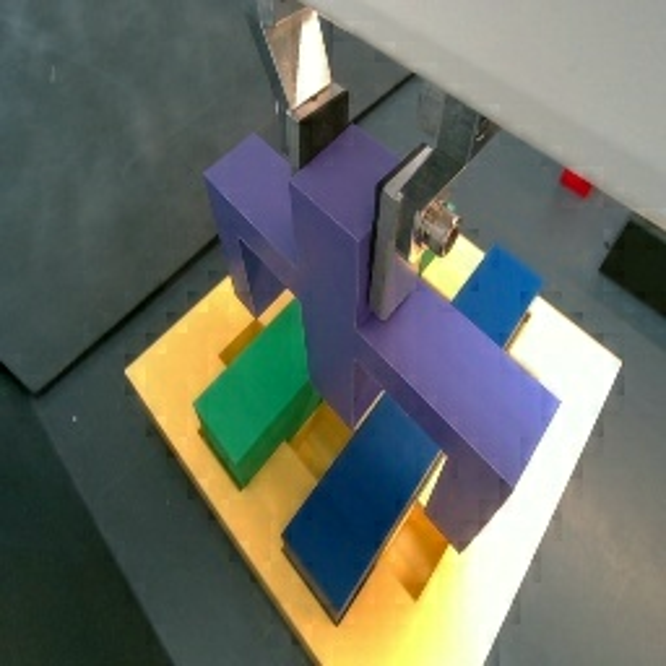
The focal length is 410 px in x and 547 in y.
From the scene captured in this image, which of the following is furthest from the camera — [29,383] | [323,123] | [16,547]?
[29,383]

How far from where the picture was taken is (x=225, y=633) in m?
0.242

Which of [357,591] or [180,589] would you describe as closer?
[357,591]

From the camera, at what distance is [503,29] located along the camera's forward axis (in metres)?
0.058

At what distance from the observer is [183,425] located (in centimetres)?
24.3

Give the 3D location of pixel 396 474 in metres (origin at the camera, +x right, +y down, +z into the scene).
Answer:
(0.036, 0.052, 0.203)

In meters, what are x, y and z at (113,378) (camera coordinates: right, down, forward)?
(-0.166, 0.025, 0.317)

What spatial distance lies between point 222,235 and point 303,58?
9.7cm

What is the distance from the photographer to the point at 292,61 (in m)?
0.122

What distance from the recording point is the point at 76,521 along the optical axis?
0.830 ft

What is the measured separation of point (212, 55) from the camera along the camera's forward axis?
1.196 feet

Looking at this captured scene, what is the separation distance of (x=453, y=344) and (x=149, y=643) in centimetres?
21.5

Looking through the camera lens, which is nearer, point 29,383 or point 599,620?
point 599,620

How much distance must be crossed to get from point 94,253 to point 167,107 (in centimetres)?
11.1

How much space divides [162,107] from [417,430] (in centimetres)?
29.2

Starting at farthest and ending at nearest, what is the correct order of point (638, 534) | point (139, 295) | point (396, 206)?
point (139, 295)
point (638, 534)
point (396, 206)

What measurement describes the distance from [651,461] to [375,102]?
0.383 metres

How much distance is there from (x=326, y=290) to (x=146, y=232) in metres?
0.250

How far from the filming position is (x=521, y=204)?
41.4 cm

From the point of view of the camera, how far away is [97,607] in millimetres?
217

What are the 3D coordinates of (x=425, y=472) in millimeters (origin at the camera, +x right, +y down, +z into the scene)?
(50, 51, 205)

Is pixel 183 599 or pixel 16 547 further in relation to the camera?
pixel 183 599

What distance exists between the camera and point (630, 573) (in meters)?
0.260
